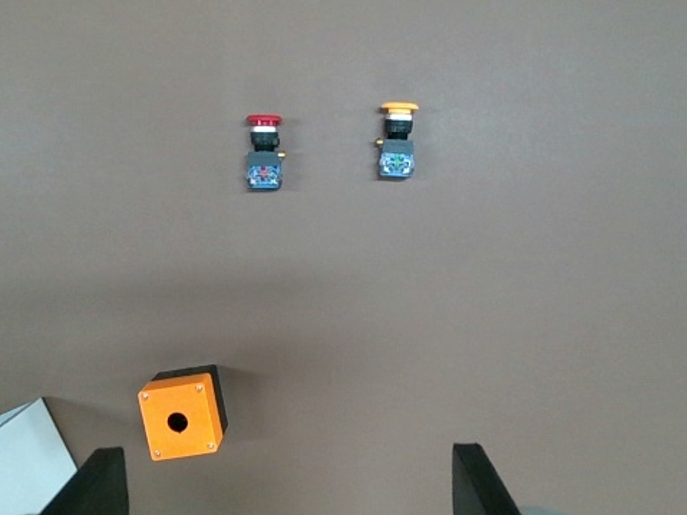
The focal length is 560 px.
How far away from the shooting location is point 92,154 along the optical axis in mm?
603

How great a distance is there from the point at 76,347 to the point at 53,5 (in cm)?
38.1

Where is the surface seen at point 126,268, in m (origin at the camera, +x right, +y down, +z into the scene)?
(-0.246, 0.013, 0.621)

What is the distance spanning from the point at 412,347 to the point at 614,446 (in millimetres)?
268

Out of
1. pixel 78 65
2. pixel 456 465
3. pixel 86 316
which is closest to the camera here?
pixel 456 465

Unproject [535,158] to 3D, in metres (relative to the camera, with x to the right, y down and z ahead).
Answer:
(0.210, -0.108, 0.611)

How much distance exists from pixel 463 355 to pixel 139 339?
0.373 metres

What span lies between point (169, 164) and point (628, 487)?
0.652 m

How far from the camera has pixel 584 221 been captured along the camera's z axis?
621 mm

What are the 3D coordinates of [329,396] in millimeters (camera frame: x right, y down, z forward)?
(-17, 161, 646)

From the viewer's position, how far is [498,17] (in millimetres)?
589

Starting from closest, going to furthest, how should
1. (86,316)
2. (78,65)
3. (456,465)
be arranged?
(456,465) → (78,65) → (86,316)

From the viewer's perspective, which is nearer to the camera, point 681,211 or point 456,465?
point 456,465

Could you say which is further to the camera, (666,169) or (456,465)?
(666,169)

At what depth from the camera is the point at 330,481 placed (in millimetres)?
660

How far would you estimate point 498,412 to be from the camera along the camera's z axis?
0.650m

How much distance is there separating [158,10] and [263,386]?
16.98 inches

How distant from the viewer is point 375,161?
609mm

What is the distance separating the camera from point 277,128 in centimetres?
60.3

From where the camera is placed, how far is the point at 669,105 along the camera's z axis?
1.983 feet

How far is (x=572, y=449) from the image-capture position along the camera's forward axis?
657 millimetres

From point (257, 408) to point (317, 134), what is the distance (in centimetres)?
32.1
